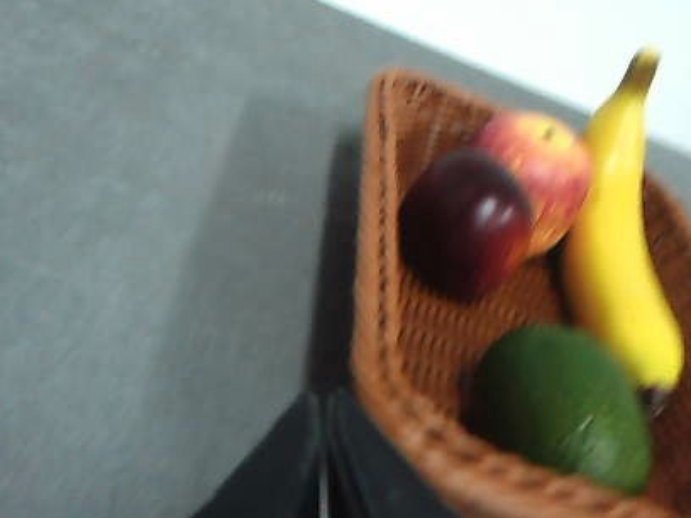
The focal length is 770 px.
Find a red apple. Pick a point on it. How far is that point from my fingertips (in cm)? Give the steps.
Where the fingertips would meet: at (330, 414), depth ~ 12.3 cm
Red apple: at (539, 163), depth ~ 38.5 cm
Ahead = object depth - fingertip depth = 38.5 - 12.3 = 26.2 cm
Right of the fingertips ~ 10.6 cm
Down from the fingertips ~ -6.3 cm
Straight-line distance = sqrt(ahead**2 + right**2 + down**2) = sqrt(26.2**2 + 10.6**2 + (-6.3)**2) = 29.0 cm
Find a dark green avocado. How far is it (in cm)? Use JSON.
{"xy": [561, 403], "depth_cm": 25.9}
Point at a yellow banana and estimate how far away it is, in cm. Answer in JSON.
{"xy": [620, 247], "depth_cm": 38.5}
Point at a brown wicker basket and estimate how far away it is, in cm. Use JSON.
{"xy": [480, 491], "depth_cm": 21.6}
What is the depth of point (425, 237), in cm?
35.4
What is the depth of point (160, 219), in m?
0.350
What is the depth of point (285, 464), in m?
0.096
